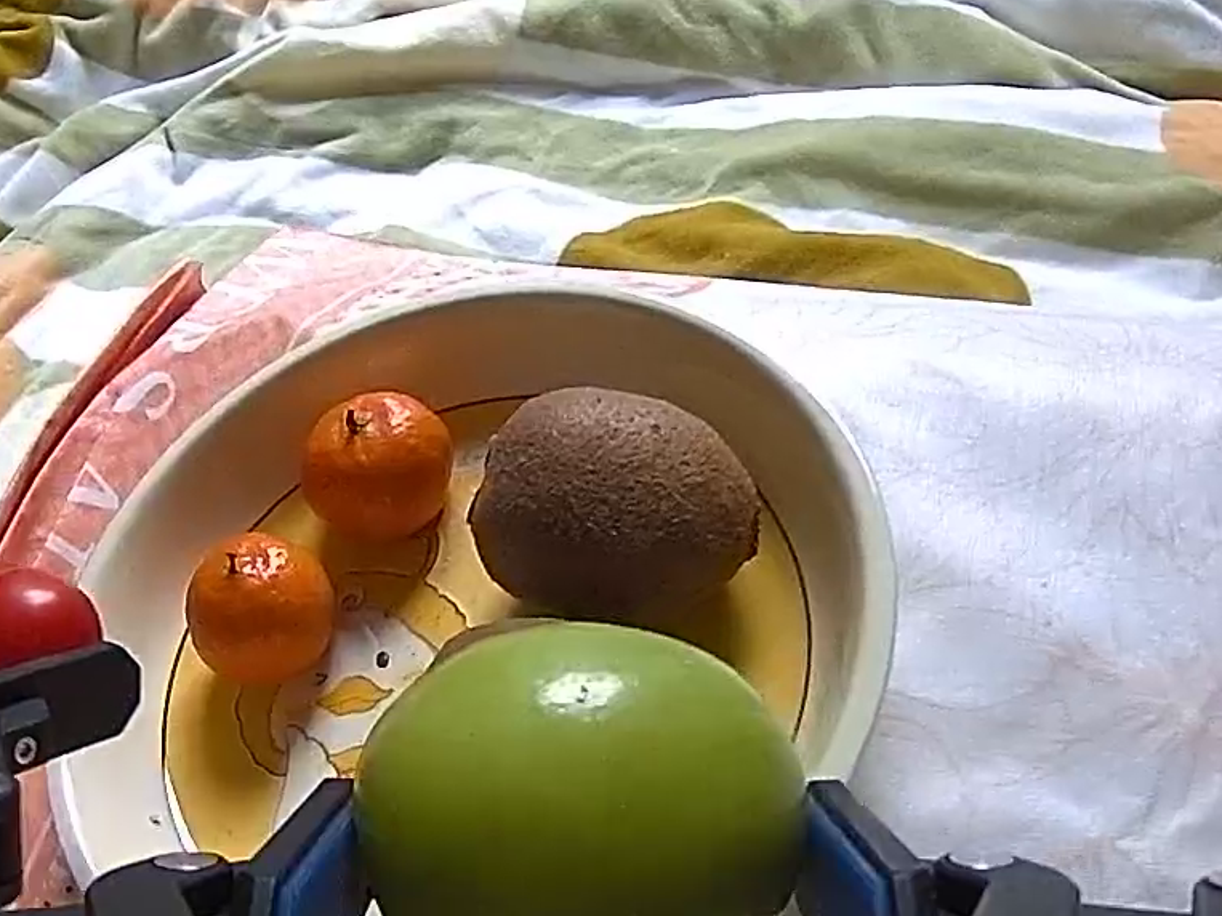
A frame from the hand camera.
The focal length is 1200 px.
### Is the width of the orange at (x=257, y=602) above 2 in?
no

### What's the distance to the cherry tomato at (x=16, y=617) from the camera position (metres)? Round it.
0.21 m

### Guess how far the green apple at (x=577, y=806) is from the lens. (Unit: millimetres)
116 mm

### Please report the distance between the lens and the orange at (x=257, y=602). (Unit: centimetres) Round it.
27 cm

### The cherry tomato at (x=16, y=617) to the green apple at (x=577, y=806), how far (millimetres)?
144 mm

